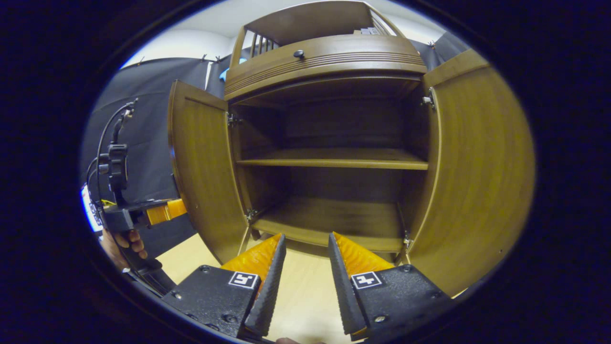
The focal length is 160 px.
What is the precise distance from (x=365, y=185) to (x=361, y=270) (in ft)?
1.958

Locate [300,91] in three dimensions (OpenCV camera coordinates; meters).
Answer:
(-0.016, -0.259, 0.354)

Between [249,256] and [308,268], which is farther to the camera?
[308,268]

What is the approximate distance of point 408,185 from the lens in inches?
16.42

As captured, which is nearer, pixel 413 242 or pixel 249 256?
pixel 249 256

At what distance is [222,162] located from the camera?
1.221 ft

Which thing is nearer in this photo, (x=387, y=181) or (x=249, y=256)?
(x=249, y=256)

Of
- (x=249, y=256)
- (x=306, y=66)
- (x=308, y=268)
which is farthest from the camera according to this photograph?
(x=308, y=268)

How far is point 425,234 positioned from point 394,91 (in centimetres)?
44.8

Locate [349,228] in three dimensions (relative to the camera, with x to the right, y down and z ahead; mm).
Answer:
(155, 214, 500)

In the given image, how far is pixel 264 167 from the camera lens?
1.917ft

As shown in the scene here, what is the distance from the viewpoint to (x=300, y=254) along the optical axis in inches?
19.94

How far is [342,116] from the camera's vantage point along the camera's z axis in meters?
0.519

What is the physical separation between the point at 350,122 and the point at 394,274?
553 millimetres

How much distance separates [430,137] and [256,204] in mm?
598

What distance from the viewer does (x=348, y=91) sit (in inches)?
15.02

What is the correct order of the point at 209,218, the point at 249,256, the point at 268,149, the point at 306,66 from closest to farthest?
the point at 249,256 → the point at 306,66 → the point at 209,218 → the point at 268,149

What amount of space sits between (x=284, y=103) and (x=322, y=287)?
747 millimetres

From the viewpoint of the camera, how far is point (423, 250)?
0.217m

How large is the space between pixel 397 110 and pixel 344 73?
1.086 ft

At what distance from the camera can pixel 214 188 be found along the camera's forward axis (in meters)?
0.337

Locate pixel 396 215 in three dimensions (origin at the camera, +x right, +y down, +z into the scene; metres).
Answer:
(0.360, 0.180, 0.508)

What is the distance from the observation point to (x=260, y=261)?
9.0cm
